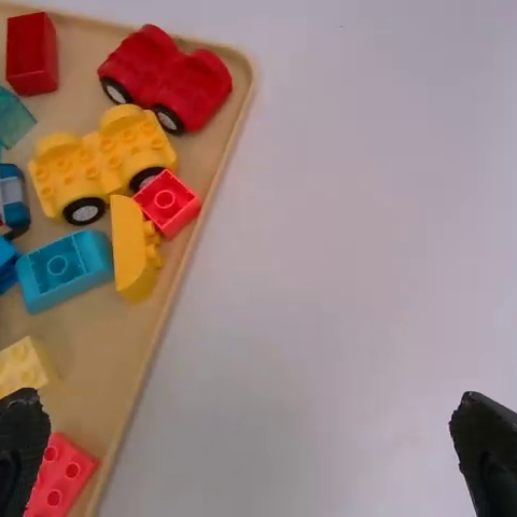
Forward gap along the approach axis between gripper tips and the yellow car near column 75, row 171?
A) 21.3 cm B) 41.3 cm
A
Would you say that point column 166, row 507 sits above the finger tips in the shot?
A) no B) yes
A
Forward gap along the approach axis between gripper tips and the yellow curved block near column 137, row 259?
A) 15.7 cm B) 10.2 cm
A
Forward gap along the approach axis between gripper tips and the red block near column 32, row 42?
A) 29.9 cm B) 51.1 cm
A
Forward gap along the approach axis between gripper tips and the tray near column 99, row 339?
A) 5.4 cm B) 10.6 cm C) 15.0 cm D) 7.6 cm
C
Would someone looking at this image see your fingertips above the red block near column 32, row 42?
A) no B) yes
A
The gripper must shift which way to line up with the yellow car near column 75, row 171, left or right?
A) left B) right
A
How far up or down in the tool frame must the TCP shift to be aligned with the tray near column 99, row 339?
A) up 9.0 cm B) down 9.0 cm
B
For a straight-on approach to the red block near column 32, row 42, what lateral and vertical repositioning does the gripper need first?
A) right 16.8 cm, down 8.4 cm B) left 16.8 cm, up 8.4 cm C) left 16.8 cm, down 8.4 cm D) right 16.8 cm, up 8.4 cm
B
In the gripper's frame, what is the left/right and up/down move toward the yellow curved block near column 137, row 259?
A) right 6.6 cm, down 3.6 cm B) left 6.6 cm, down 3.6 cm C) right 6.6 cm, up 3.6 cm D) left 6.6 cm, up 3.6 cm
B
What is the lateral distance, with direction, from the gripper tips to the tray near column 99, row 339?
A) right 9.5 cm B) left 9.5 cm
B
